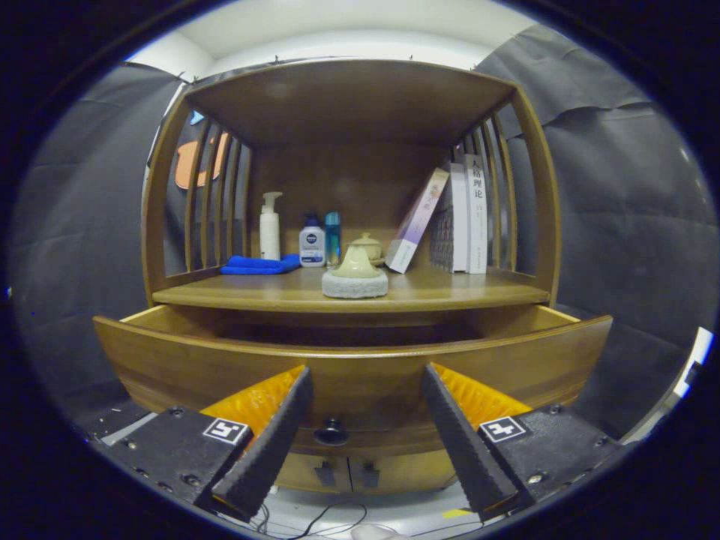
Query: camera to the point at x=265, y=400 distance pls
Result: 95 mm
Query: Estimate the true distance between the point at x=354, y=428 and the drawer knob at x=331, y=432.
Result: 20 mm
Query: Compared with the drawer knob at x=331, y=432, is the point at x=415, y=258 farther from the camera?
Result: yes
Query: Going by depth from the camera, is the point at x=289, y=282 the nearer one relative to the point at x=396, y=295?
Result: no
